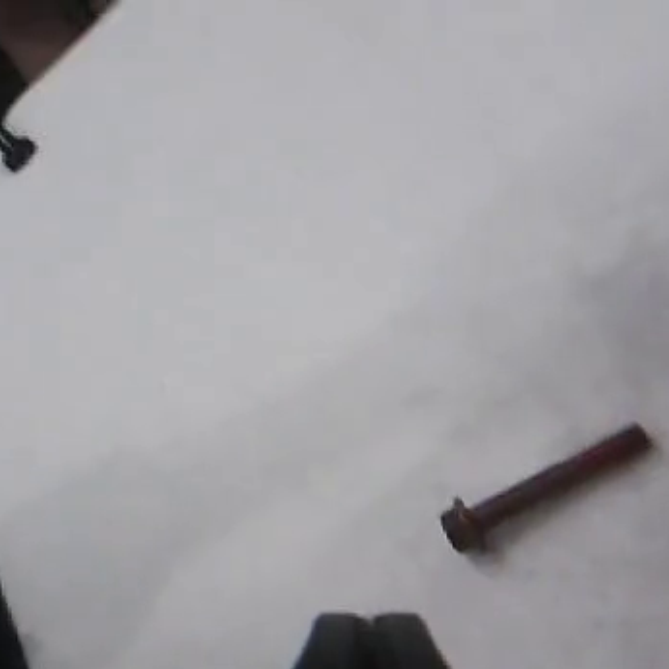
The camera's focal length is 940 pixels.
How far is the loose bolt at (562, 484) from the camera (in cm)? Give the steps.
Actual size ≈ 7.5 cm
Edges: (445, 535), (653, 445)
Apparent size = √((653 - 445)² + (535 - 445)²) = 227 px
Distance = focal length × actual size / apparent size = 940 × 7.5 / 227 = 31.1 cm
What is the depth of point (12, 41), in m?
1.427
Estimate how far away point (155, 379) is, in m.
0.448
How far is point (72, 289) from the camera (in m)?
0.509
